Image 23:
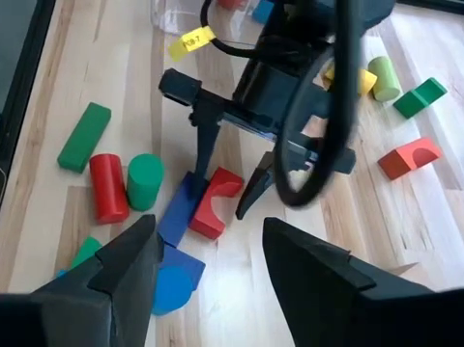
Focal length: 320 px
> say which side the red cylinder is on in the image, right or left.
left
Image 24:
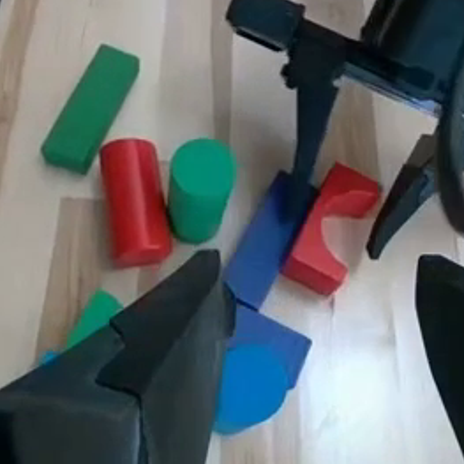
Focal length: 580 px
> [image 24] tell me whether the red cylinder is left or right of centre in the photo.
left
